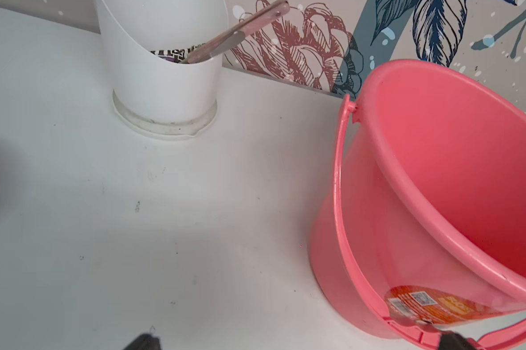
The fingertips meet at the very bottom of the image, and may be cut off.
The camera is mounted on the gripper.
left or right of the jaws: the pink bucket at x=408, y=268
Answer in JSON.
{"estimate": "right"}

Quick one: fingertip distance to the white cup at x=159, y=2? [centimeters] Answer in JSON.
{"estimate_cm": 34.6}

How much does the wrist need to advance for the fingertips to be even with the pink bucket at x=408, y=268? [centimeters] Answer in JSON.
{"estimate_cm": 8.6}

